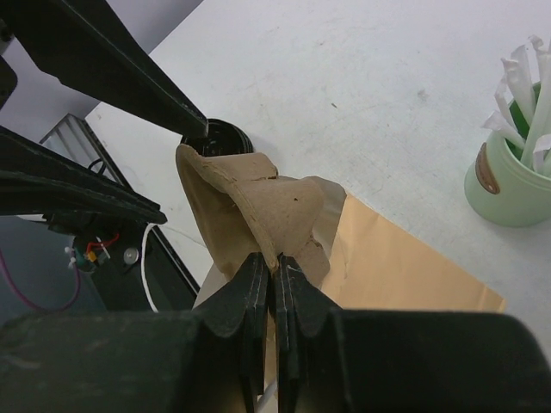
estimated depth of point [295, 271]	12 centimeters
viewer distance to point [263, 257]	13 centimeters
farthest of point [436, 53] and point [527, 317]	point [436, 53]
sensor-to-point [38, 218] distance	49 centimeters
